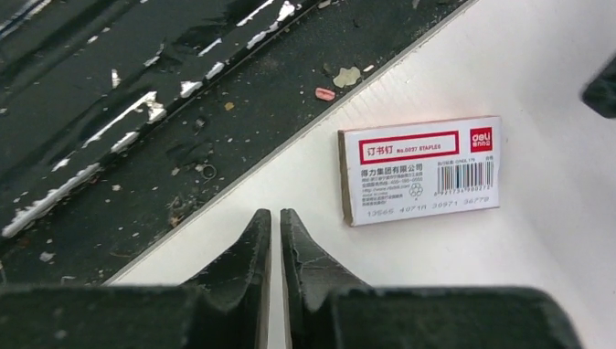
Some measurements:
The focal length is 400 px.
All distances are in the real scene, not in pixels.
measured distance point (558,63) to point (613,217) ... 80 millimetres.
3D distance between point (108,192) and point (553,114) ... 204 millimetres.
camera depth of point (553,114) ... 186 millimetres.
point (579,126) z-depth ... 189 millimetres.
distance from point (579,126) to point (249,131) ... 152 millimetres.
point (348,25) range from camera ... 181 millimetres.
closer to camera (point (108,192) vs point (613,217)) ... Point (108,192).
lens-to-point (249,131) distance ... 180 millimetres.
